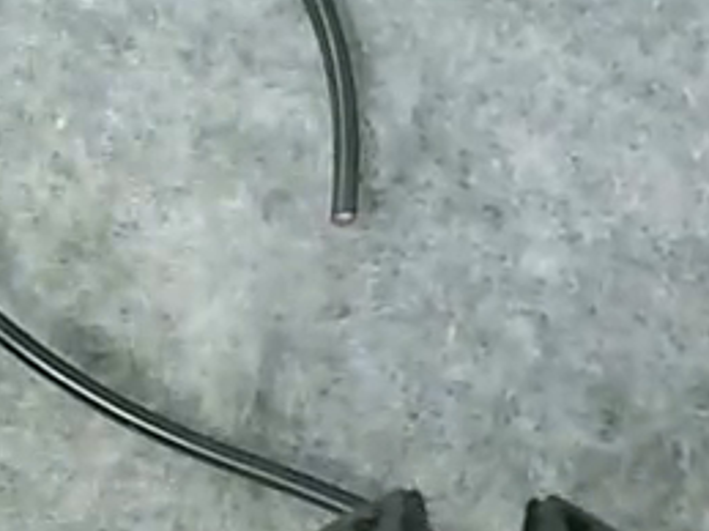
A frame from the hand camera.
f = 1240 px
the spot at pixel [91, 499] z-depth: 0.17 metres
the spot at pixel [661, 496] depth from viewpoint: 0.17 metres
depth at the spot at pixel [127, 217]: 0.18 metres
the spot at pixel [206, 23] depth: 0.19 metres
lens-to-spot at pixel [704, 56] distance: 0.18 metres
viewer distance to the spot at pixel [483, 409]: 0.17 metres
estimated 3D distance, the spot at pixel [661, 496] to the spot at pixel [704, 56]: 0.07 metres
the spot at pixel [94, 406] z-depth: 0.17 metres
